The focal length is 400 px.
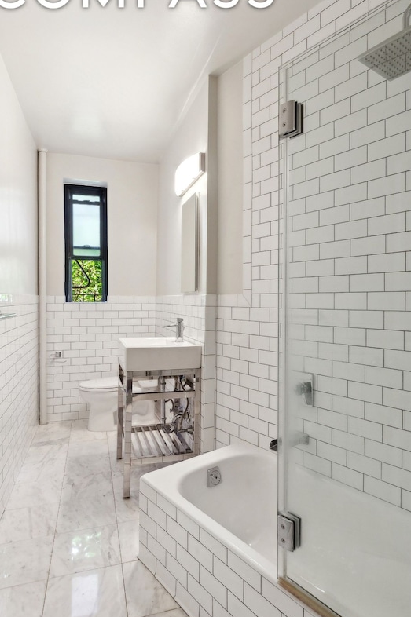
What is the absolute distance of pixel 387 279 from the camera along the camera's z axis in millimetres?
1074

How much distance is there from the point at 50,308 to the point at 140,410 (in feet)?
4.59

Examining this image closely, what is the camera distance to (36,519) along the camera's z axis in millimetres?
2280

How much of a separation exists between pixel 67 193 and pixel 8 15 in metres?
2.30

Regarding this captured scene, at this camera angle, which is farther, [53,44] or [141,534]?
[53,44]

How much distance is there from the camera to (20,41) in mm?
2321

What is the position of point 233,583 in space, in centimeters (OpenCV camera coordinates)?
(10, 98, 139)

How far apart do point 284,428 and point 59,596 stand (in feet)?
4.11

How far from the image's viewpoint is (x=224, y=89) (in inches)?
107

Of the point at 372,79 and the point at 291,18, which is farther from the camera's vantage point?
the point at 291,18

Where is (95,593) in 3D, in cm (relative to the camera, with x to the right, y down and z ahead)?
(-47, 123, 169)

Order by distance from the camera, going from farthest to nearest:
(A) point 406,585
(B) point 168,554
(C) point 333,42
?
(B) point 168,554 → (C) point 333,42 → (A) point 406,585

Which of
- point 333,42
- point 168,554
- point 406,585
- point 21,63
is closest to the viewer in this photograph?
point 406,585

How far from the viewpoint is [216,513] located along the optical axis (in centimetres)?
206

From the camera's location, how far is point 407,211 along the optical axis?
1.04m

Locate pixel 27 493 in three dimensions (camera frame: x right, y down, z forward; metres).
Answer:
(-1.17, 1.21, 2.59)

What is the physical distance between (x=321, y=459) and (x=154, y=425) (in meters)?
1.96

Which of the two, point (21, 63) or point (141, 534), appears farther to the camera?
point (21, 63)

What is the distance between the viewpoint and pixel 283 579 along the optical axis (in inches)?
48.8

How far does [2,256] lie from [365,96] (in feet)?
7.15

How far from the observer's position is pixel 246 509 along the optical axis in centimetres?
210

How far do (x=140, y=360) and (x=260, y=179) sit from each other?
1362mm

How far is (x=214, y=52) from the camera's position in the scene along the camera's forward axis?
2.47 m
